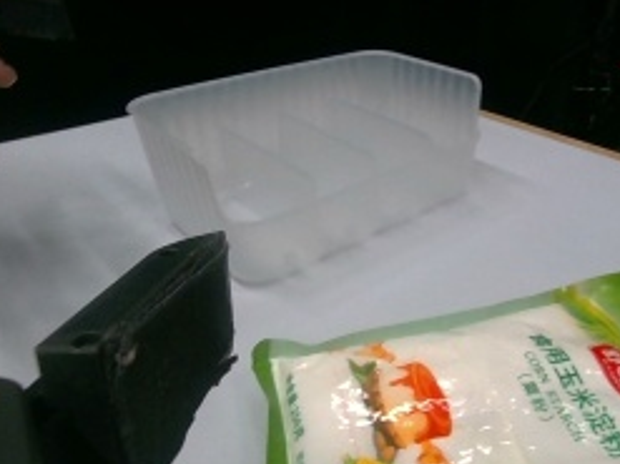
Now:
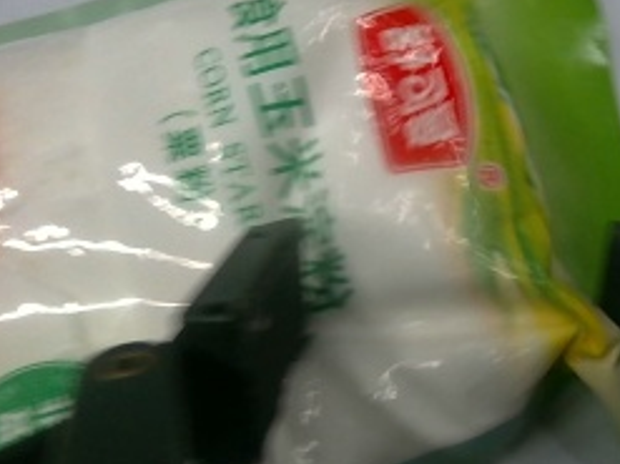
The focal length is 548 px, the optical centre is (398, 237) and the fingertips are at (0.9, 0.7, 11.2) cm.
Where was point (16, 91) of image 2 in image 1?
[442, 362]
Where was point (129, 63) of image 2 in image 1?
[490, 352]
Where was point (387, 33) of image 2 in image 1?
[602, 351]
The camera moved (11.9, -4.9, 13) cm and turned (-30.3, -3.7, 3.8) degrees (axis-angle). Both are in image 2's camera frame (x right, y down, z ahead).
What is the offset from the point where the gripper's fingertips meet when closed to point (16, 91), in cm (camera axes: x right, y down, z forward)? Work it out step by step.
Match in image 1: (442, 362)
Lens distortion: small
Without the rotation = (442, 362) rotated by (30.3, 3.7, -3.8) degrees = (479, 60)
Shift in x = 479 - 16 = 463 px
Pixels from centre = 479 - 398 = 81 px
Depth = (focal length * move right - pixels from centre * move ahead) / shift = (548 * 11.9 - 81 * 13) / 463 = (6521.2 - 1053) / 463 = 5468.2 / 463 = 11.8 cm
Right of the camera = (x - centre x) * depth / focal length = (16 - 398) * 11.8 / 548 = -8.2 cm
Down from the camera = (y - centre y) * depth / focal length = (91 - 237) * 11.8 / 548 = -3.1 cm
Offset = (right, down, depth) - fingertips = (-8.2, -3.1, 11.8) - (0.9, 0.7, 11.2) = (-9.1, -3.8, 0.6) cm
Between the fingers? no
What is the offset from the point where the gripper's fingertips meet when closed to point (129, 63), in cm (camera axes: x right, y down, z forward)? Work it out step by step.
Match in image 1: (490, 352)
Lens distortion: small
Without the rotation = (490, 352) rotated by (30.3, 3.7, -3.8) degrees = (529, 46)
Shift in x = 529 - 129 = 400 px
Pixels from centre = 529 - 398 = 131 px
Depth = (focal length * move right - pixels from centre * move ahead) / shift = (548 * 11.9 - 131 * 13) / 400 = (6521.2 - 1703) / 400 = 4818.2 / 400 = 12.0 cm
Right of the camera = (x - centre x) * depth / focal length = (129 - 398) * 12.0 / 548 = -5.9 cm
Down from the camera = (y - centre y) * depth / focal length = (63 - 237) * 12.0 / 548 = -3.8 cm
Offset = (right, down, depth) - fingertips = (-5.9, -3.8, 12.0) - (0.9, 0.7, 11.2) = (-6.8, -4.5, 0.8) cm
Between the fingers? no
